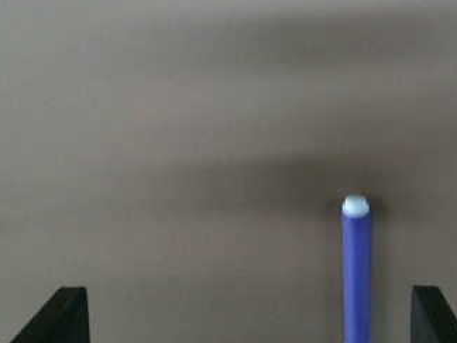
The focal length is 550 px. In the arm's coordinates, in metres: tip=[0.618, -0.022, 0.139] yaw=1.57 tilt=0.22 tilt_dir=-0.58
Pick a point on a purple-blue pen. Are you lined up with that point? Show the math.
Purple-blue pen: at (354, 213)
Going straight down, the gripper lands at: (297, 132)
Offset right in the picture ≈ 0.032 m
Offset up in the picture ≈ -0.045 m
Picture right, in the arm's axes = (cos(yaw), sin(yaw)) = (cos(1.57), sin(1.57)) = (0.001, 1.000)
Picture up, in the arm's axes = (-sin(yaw), cos(yaw)) = (-1.000, 0.001)
Move = offset right × picture right + offset up × picture up = 0.032 × (0.001, 1.000) + (-0.045) × (-1.000, 0.001) = (0.045, 0.032) m
New position = tip + move = (0.618, -0.022) + (0.045, 0.032) = (0.663, 0.010) m
Length of the move = √(0.045² + 0.032²) = 0.055 m
Lined up (within 0.02 m)? 0.055 ≥ 0.02, so no
